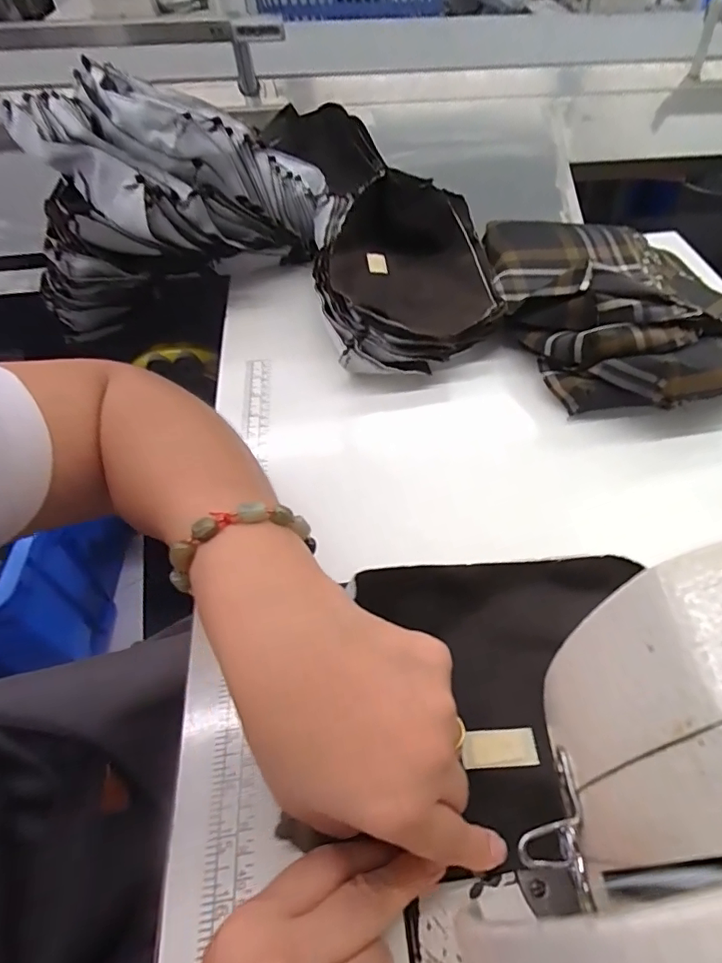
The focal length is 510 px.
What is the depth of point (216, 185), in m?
0.462
